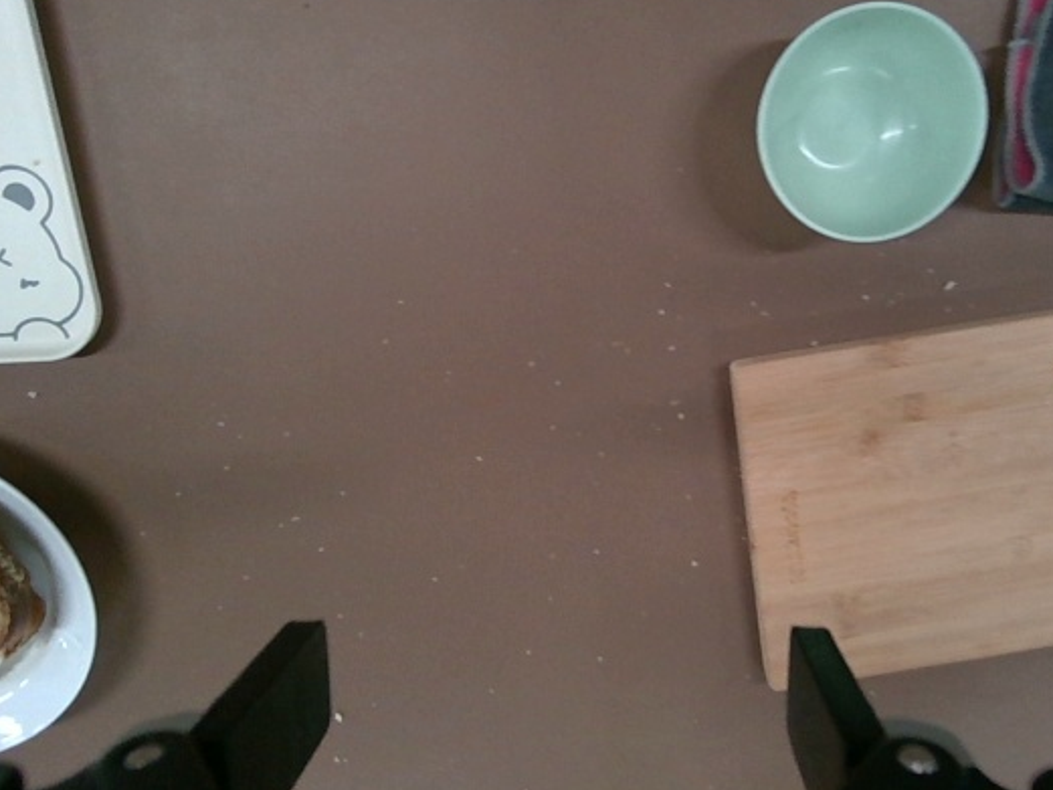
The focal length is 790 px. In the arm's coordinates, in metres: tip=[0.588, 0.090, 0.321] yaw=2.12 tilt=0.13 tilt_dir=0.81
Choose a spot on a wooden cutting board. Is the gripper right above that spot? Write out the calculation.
Wooden cutting board: at (924, 483)
Spot straight below the gripper: (576, 333)
Gap right in the image ≈ 0.221 m
Gap up in the image ≈ -0.101 m
Image right, in the arm's axes = (cos(yaw), sin(yaw)) = (cos(2.12), sin(2.12)) = (-0.522, 0.853)
Image up, in the arm's axes = (-sin(yaw), cos(yaw)) = (-0.853, -0.522)
Move = gap right × image right + gap up × image up = 0.221 × (-0.522, 0.853) + (-0.101) × (-0.853, -0.522) = (-0.029, 0.241) m
New position = tip + move = (0.588, 0.090) + (-0.029, 0.241) = (0.559, 0.331) m
Length of the move = √((-0.029)² + 0.241²) = 0.243 m
Lined up (within 0.02 m)? 0.243 ≥ 0.02, so no
